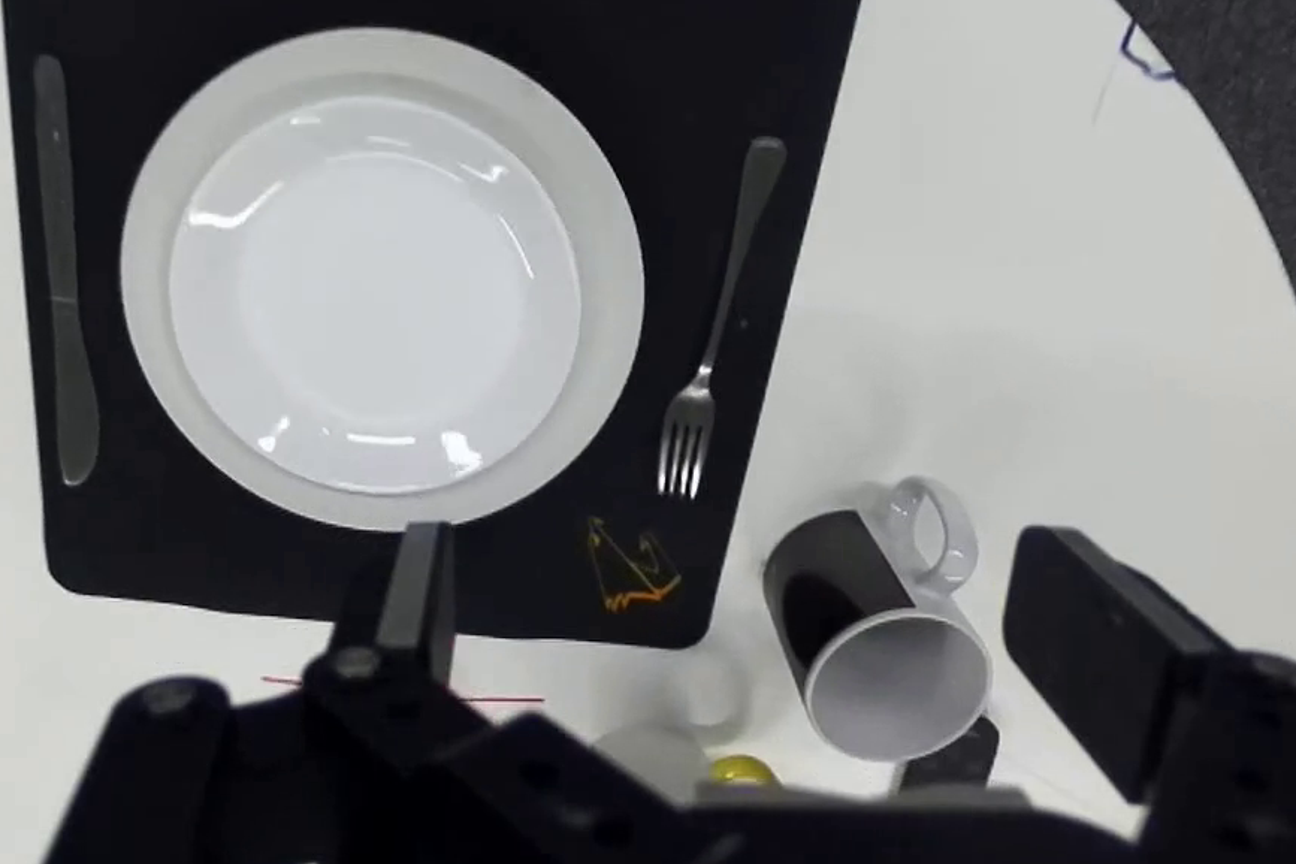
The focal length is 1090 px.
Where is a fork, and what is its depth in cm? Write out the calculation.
Location: (691, 410)
Edge pixels: (670, 495), (764, 136)
Apparent size = √((764 - 670)² + (495 - 136)²) = 371 px
True size ≈ 18.9 cm
Depth = focal length · true size / apparent size = 1090 · 18.9 / 371 = 55.5 cm
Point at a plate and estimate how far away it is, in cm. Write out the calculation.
Location: (384, 245)
Edge pixels: (126, 313), (637, 242)
Apparent size = √((637 - 126)² + (313 - 242)²) = 516 px
True size ≈ 23.6 cm
Depth = focal length · true size / apparent size = 1090 · 23.6 / 516 = 49.9 cm
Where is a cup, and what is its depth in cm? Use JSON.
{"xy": [890, 661], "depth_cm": 51.5}
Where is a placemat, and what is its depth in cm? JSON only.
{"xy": [670, 11], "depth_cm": 47.5}
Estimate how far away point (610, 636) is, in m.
0.619
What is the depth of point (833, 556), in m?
0.554
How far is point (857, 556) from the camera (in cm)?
54.6
